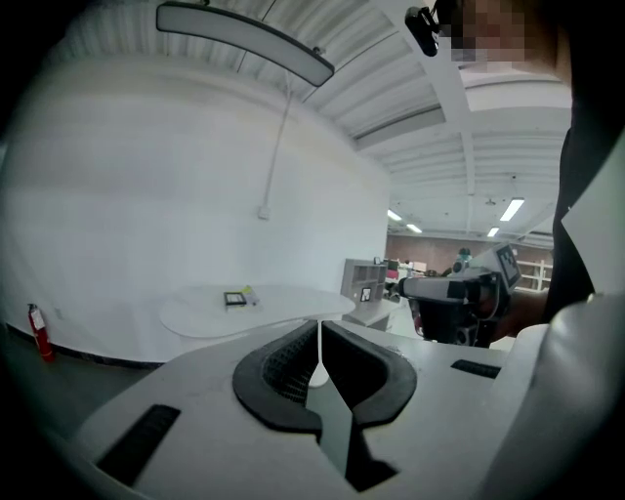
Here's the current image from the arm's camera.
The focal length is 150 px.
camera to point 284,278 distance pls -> about 1.26 metres
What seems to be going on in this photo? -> A person seems to be holding up a gripper device in an office-like room, with no clear task underway yet.
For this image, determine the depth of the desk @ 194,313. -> about 0.54 metres
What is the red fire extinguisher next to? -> The red fire extinguisher is next to the white wall.
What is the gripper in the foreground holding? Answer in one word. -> Nothing
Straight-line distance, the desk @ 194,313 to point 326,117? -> about 2.07 metres
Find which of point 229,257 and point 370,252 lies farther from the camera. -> point 370,252
